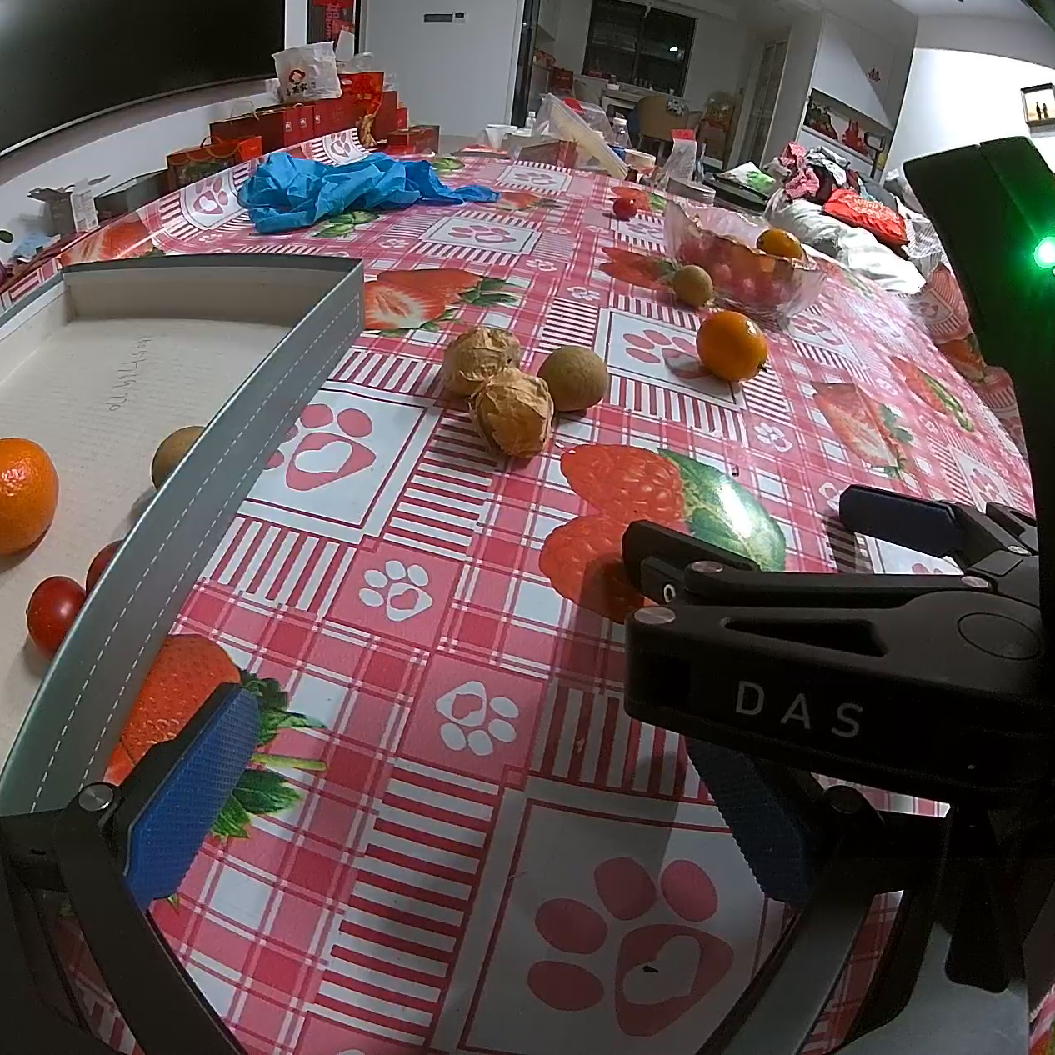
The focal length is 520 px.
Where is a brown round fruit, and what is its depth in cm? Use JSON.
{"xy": [574, 376], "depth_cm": 17.7}
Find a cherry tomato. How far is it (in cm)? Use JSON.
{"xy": [56, 602], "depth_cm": 9.9}
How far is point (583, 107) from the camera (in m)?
0.875
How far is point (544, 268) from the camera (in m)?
0.279
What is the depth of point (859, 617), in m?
0.064
